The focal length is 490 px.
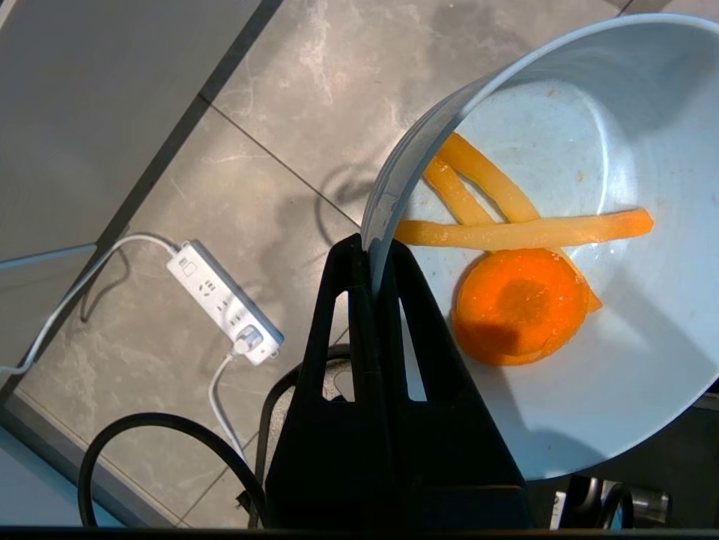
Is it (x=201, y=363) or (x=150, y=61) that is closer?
(x=150, y=61)

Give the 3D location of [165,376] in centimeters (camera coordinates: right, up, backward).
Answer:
(-32.8, -18.1, -80.1)

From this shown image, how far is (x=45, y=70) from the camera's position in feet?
1.199

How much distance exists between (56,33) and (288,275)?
0.460 metres

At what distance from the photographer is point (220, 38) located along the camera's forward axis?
56.9 centimetres

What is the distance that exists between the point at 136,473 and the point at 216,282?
406 millimetres

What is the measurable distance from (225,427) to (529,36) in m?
0.749

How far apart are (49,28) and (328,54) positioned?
420 millimetres

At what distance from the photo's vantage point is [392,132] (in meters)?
0.712

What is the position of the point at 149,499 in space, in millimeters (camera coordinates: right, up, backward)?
(-382, -417, -850)

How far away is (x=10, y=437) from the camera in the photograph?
0.814 metres

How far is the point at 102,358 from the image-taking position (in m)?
0.803

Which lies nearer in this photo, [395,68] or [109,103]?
[109,103]

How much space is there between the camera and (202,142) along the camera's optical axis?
72.9 centimetres

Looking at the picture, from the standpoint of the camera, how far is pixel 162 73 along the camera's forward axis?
1.685 ft

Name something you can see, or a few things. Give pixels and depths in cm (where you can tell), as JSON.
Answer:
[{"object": "white power strip", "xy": [225, 299], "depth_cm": 73.7}, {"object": "scraps", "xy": [521, 304]}, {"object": "dish", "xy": [672, 316]}]

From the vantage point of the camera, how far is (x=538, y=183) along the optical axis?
8.27 inches
